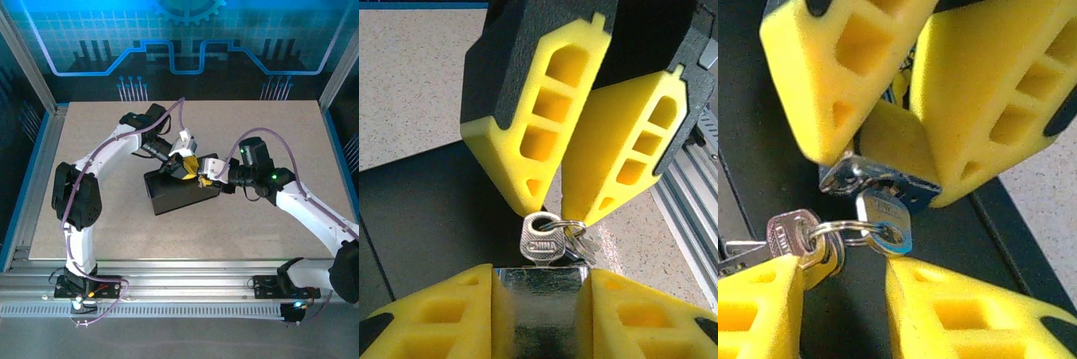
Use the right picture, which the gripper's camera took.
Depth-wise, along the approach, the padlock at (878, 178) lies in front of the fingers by 1.0 cm.
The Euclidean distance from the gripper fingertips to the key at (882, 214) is 1.7 cm.
